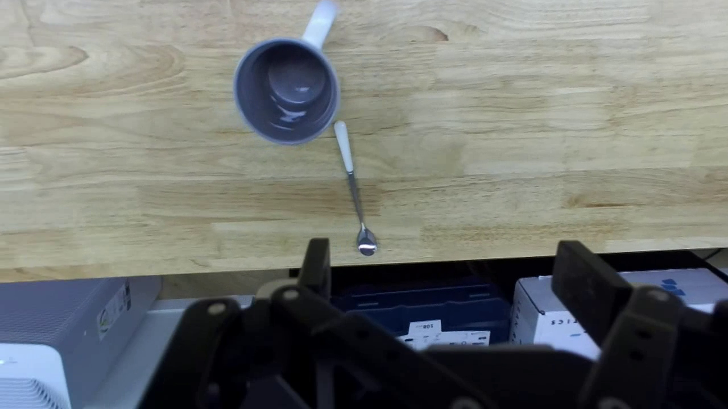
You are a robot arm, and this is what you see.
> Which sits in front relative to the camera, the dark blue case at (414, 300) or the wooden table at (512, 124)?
the wooden table
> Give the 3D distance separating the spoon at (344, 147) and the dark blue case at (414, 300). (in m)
0.481 m
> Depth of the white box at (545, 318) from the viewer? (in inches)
31.4 in
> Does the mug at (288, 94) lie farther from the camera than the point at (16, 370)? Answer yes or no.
no
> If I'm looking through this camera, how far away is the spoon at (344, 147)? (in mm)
475 mm
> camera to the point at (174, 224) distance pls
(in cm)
50.6 cm
